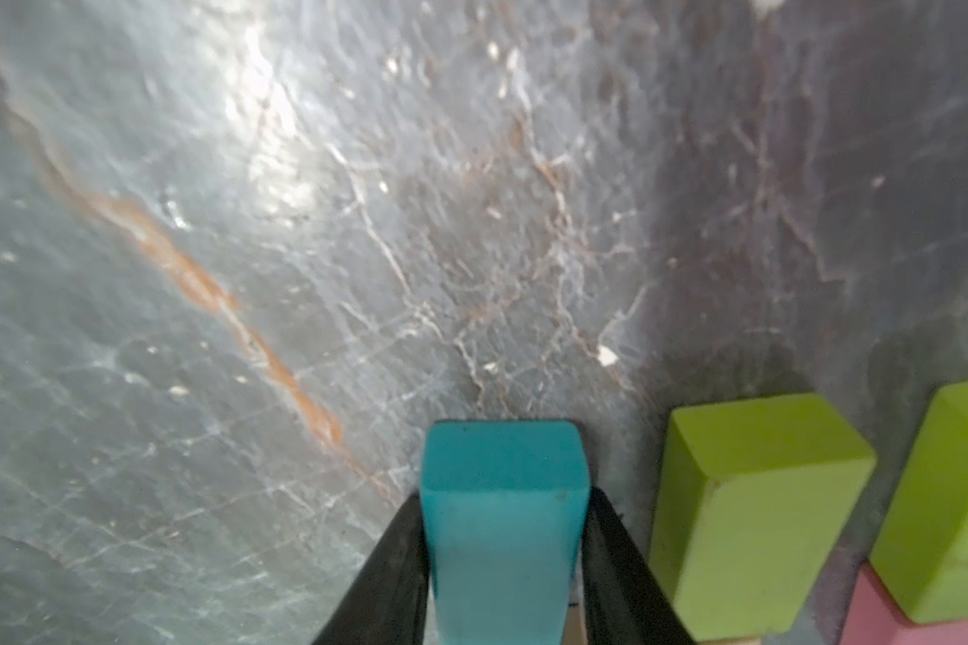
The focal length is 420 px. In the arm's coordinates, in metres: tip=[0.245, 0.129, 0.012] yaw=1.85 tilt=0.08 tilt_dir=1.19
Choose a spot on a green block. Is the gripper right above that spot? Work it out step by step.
Green block: at (753, 516)
Where the gripper would land: (502, 533)
Error right in the picture ≈ 0.044 m
Error up in the picture ≈ 0.022 m
Picture right, in the arm's axes = (cos(yaw), sin(yaw)) = (cos(1.85), sin(1.85)) = (-0.276, 0.961)
Picture up, in the arm's axes = (-sin(yaw), cos(yaw)) = (-0.961, -0.276)
Move = error right × picture right + error up × picture up = 0.044 × (-0.276, 0.961) + 0.022 × (-0.961, -0.276) = (-0.033, 0.036) m
Target = tip + move = (0.245, 0.129) + (-0.033, 0.036) = (0.212, 0.165) m
Distance to move = √((-0.033)² + 0.036²) = 0.049 m
Lined up (within 0.02 m)? 0.049 ≥ 0.02, so no
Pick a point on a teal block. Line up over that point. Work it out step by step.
Teal block: at (500, 554)
Where the gripper would land: (502, 533)
Error right in the picture ≈ -0.002 m
Error up in the picture ≈ 0.009 m (measured in the arm's xy plane; from this camera angle, the point appears below the landing spot)
Picture right, in the arm's axes = (cos(yaw), sin(yaw)) = (cos(1.85), sin(1.85)) = (-0.276, 0.961)
Picture up, in the arm's axes = (-sin(yaw), cos(yaw)) = (-0.961, -0.276)
Move = error right × picture right + error up × picture up = -0.002 × (-0.276, 0.961) + 0.009 × (-0.961, -0.276) = (-0.008, -0.004) m
Target = tip + move = (0.245, 0.129) + (-0.008, -0.004) = (0.237, 0.125) m
Distance to move = √((-0.008)² + (-0.004)²) = 0.009 m
Already lined up (within 0.02 m)? 0.009 < 0.02, so yes
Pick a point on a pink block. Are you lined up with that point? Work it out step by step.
Pink block: at (923, 636)
Where the gripper would land: (502, 533)
Error right in the picture ≈ 0.104 m
Error up in the picture ≈ -0.029 m
Picture right, in the arm's axes = (cos(yaw), sin(yaw)) = (cos(1.85), sin(1.85)) = (-0.276, 0.961)
Picture up, in the arm's axes = (-sin(yaw), cos(yaw)) = (-0.961, -0.276)
Move = error right × picture right + error up × picture up = 0.104 × (-0.276, 0.961) + (-0.029) × (-0.961, -0.276) = (-0.001, 0.108) m
Target = tip + move = (0.245, 0.129) + (-0.001, 0.108) = (0.244, 0.237) m
Distance to move = √((-0.001)² + 0.108²) = 0.108 m
Lined up (within 0.02 m)? 0.108 ≥ 0.02, so no
